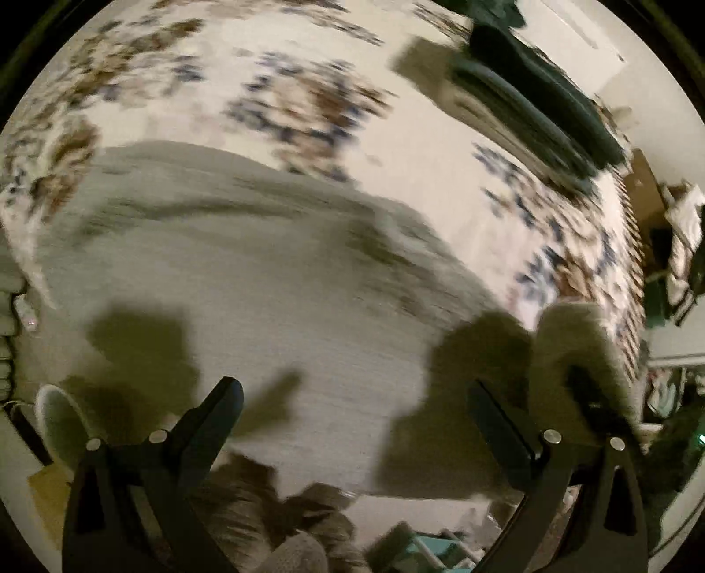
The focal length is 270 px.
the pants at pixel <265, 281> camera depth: 8.2 inches
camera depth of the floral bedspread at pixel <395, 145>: 10.1 inches
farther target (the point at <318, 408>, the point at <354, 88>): the point at <354, 88>
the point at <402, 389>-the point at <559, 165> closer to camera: the point at <402, 389>
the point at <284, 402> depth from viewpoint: 7.8 inches
